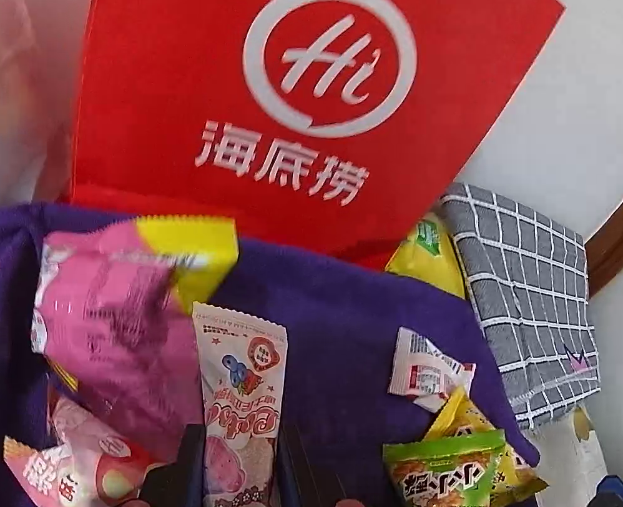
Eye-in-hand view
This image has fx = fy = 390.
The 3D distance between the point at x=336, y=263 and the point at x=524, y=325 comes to 21.4 cm.
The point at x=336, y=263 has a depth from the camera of 25.7 cm.
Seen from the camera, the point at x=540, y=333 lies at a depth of 35.5 cm.
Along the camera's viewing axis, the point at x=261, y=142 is 19.4 cm out.
